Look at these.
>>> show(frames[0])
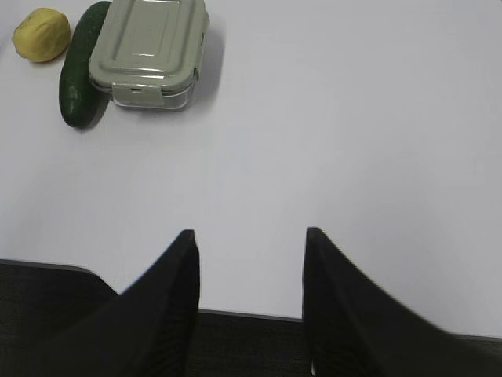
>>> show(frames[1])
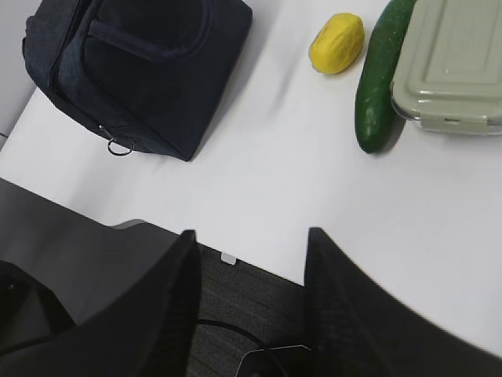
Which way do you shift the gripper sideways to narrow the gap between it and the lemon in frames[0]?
Left.

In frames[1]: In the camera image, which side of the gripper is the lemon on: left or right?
Right.

